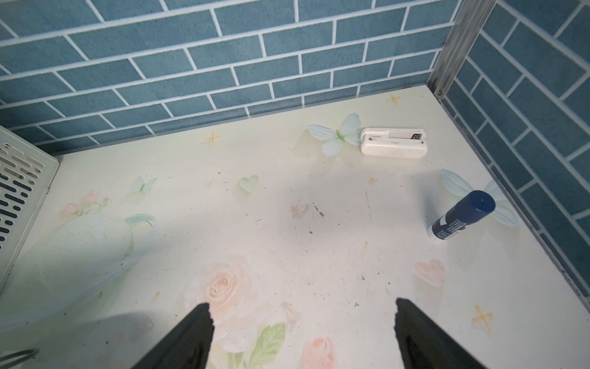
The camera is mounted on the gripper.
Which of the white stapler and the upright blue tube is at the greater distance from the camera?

the white stapler

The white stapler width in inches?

1.9 in

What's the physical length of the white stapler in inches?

4.1 in

